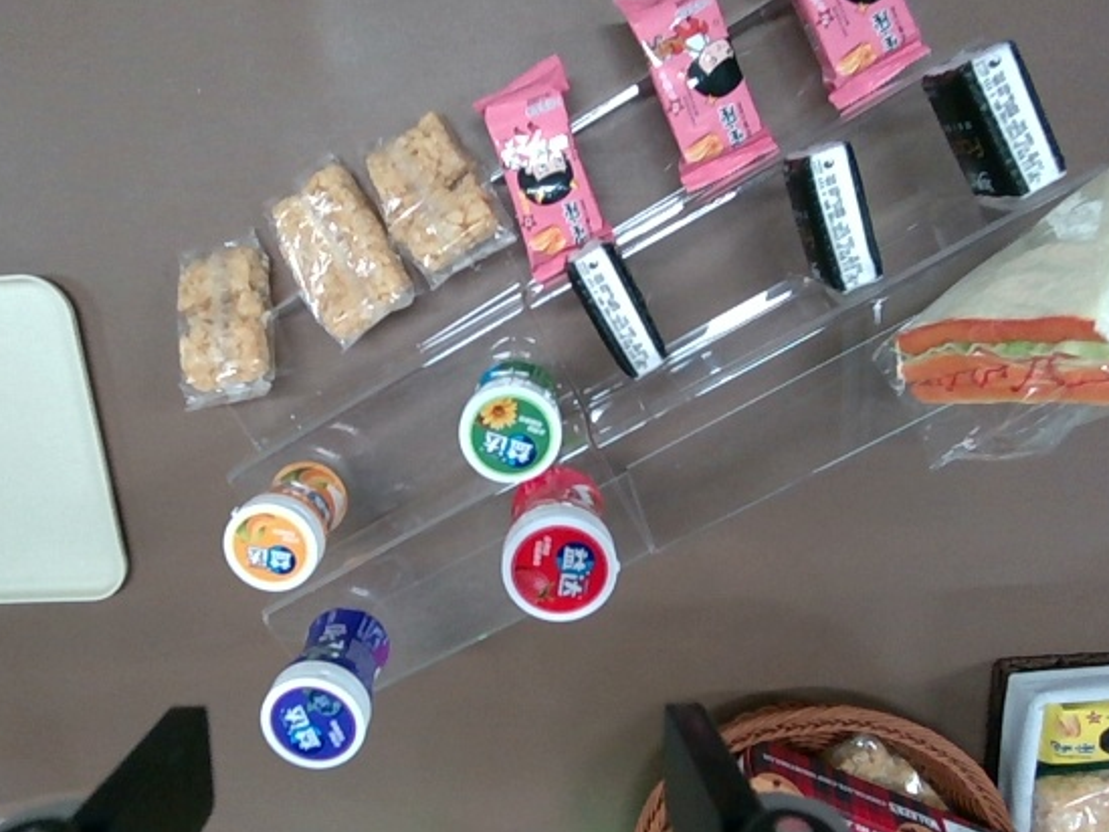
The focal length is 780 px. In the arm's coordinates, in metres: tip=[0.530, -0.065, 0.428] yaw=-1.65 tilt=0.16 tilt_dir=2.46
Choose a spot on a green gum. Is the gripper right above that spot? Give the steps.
Green gum: pixel (510, 431)
Spot straight below the gripper: (523, 414)
Offset right in the image: about -0.007 m
Offset up in the image: about -0.009 m
Image right, in the arm's axes = (cos(yaw), sin(yaw)) = (cos(-1.65), sin(-1.65)) = (-0.079, -0.997)
Image up, in the arm's axes = (-sin(yaw), cos(yaw)) = (0.997, -0.079)
Move = offset right * image right + offset up * image up = -0.007 * (-0.079, -0.997) + (-0.009) * (0.997, -0.079) = (-0.008, 0.008) m
Goal = tip + move = (0.530, -0.065) + (-0.008, 0.008) = (0.522, -0.057) m
Distance to move = sqrt((-0.008)^2 + 0.008^2) = 0.011 m
Lined up (within 0.02 m)? 0.011 < 0.02, so yes
